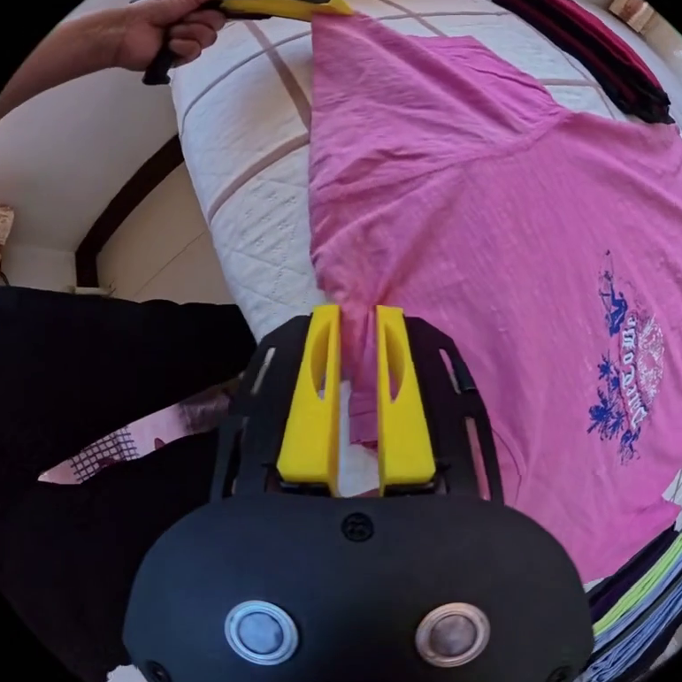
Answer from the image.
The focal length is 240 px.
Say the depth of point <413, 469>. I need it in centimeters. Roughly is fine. 6 cm
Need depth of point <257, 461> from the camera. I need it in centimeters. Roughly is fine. 6 cm
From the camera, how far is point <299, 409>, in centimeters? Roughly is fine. 8 cm
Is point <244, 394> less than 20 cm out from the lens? yes
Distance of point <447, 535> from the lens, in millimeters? 40 mm
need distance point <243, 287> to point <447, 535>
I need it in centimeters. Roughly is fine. 17 cm
